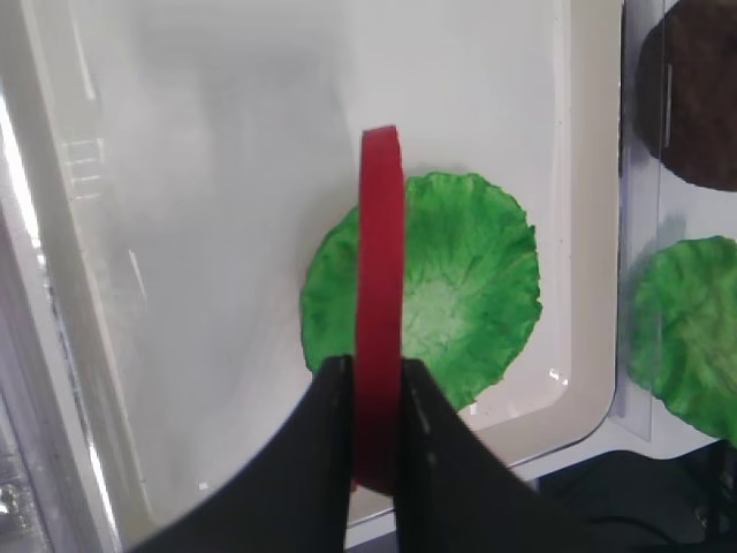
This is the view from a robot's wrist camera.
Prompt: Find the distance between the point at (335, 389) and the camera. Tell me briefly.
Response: It's roughly 10.0 cm from the lens.

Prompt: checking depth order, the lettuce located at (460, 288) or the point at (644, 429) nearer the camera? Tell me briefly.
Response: The closer one is the lettuce located at (460, 288).

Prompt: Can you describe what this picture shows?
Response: A red strip on a dark gripper hangs over a pale tray holding a ruffled green lettuce-like piece, with another green piece and a dark brown round item off to the right.

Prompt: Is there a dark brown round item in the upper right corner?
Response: Yes, a dark brown round item is partly visible there.

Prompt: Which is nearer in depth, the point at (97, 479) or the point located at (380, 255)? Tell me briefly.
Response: Should be the point located at (380, 255).

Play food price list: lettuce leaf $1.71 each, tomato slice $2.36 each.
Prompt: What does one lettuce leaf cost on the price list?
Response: One lettuce leaf costs $1.71.

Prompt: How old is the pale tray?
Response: Can't tell its age from a photo.

